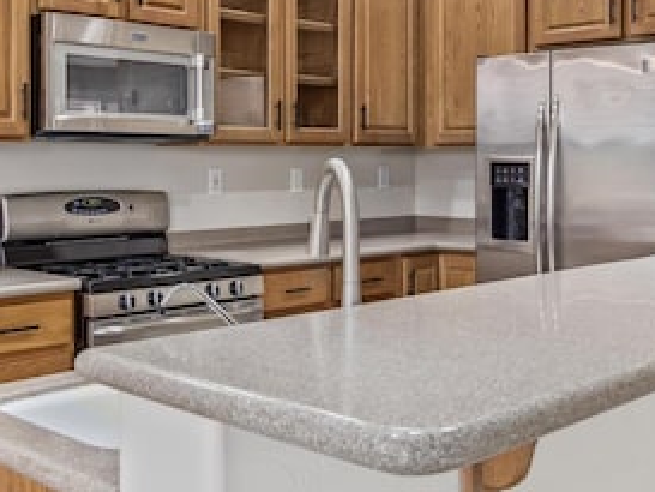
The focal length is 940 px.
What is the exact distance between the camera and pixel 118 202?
3.94m

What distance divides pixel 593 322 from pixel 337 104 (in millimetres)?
3482

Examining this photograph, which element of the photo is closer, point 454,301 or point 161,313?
point 454,301

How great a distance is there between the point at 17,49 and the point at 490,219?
7.17 feet

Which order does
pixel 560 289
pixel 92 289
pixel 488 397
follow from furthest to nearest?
1. pixel 92 289
2. pixel 560 289
3. pixel 488 397

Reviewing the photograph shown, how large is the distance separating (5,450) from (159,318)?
206 cm

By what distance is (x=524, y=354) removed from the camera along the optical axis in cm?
99

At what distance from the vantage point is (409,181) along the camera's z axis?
545 cm

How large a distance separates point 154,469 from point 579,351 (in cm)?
47

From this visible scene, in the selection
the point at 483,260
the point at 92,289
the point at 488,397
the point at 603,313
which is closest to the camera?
the point at 488,397

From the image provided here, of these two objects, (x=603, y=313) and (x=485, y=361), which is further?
(x=603, y=313)

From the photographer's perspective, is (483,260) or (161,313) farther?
(483,260)

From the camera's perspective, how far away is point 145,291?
3344 millimetres

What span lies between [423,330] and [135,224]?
119 inches

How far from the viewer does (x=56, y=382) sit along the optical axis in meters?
1.76

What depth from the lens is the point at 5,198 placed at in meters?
3.55

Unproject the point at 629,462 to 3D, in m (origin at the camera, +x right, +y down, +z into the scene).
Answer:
(0.47, 0.33, 1.51)

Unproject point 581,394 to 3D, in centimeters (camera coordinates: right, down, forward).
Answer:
(22, 13, 85)

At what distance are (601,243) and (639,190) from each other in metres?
0.27

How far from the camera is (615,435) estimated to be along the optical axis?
1463 mm

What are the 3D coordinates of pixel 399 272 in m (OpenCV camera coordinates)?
(0.34, 0.12, 4.52)

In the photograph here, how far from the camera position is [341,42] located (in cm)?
454

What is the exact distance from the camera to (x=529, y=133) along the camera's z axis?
4.09m
